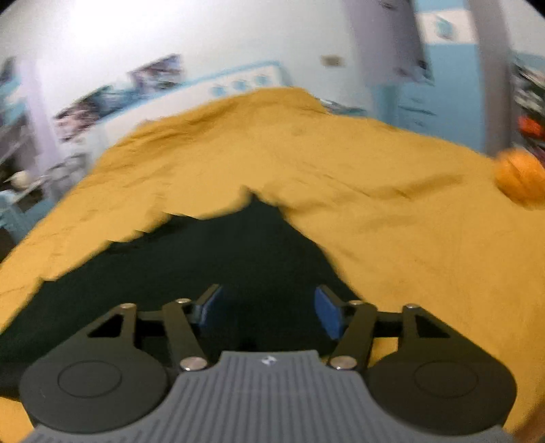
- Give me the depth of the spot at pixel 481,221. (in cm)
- 21.8 cm
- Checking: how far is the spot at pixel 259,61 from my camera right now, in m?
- 1.667 m
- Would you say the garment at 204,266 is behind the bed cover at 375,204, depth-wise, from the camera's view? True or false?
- false
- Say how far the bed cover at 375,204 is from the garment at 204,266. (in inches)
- 9.1 in
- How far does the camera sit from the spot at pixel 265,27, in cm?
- 152.5 cm
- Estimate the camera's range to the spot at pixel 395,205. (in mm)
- 309 mm
